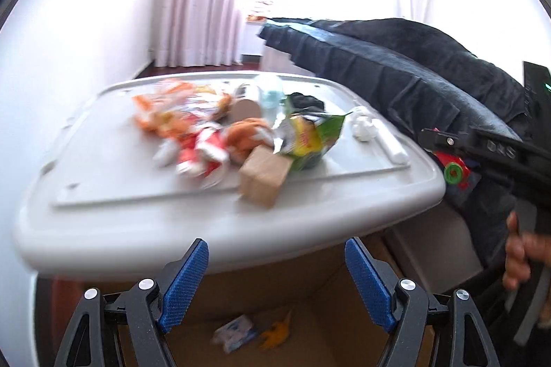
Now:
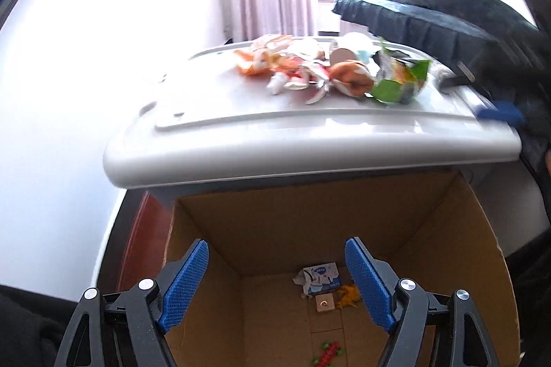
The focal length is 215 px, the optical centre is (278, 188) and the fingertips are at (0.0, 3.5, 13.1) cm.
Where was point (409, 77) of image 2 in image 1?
[316, 141]
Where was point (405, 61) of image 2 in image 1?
[314, 117]
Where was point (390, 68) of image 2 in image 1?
[293, 133]
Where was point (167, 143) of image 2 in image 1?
[62, 228]
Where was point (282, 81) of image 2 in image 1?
[172, 151]
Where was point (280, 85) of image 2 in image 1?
[170, 154]
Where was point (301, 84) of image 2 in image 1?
[187, 160]
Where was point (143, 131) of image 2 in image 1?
[44, 203]
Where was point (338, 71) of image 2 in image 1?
[233, 138]
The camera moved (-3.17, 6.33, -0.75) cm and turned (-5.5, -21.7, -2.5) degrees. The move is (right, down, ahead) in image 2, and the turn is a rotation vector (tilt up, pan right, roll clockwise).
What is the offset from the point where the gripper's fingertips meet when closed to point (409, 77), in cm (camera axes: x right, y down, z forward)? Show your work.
Match in image 1: (316, 141)
Lens distortion: too large to triangulate
Estimated depth ~ 18.7 cm
Right of the camera ~ 15.0 cm
Down from the camera ~ -12.7 cm
From the fingertips = (right, down, depth) - fingertips = (15.0, -12.7, 18.7) - (0.0, 3.5, 13.1) = (15.0, -16.2, 5.6) cm
Would closing now pinch that exact spot? no
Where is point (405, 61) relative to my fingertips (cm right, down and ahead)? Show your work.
Match in image 1: (314, 117)
Lens distortion: too large to triangulate
Estimated depth ~ 20.0 cm
Right of the camera ~ 16.0 cm
Down from the camera ~ -16.0 cm
From the fingertips = (right, down, depth) - fingertips = (16.0, -16.0, 20.0) - (0.0, 3.5, 13.1) = (16.0, -19.5, 6.9) cm
Would closing now pinch that exact spot? no
